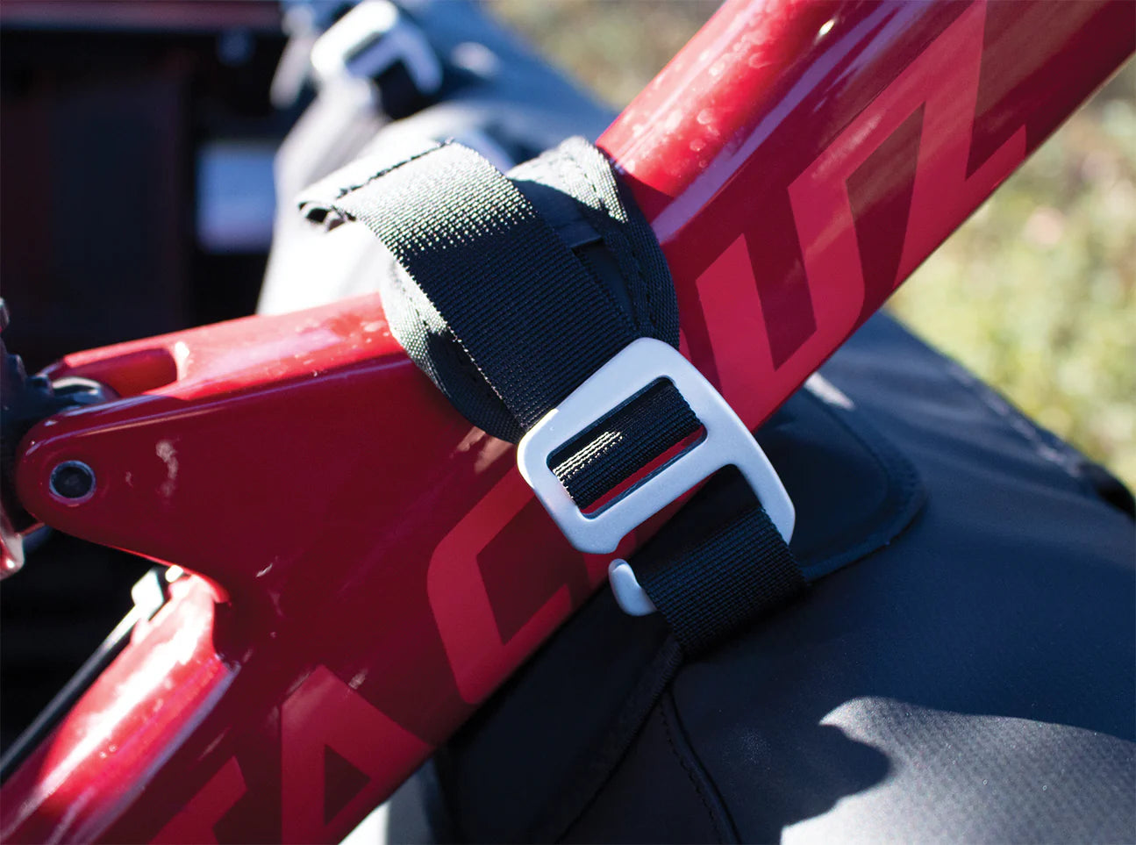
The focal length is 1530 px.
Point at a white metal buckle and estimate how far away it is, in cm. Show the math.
Position in the image: (662, 478)
Edges: (526, 481), (751, 437)
Span in pixels = √((751 − 526)² + (481 − 437)²) = 229 px
True span ≈ 4.1 cm
Distance = focal length × true span / span in pixels = 1530 × 4.1 / 229 = 27.4 cm
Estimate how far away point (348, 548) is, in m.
0.29
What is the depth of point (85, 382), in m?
0.29
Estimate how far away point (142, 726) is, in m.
0.29
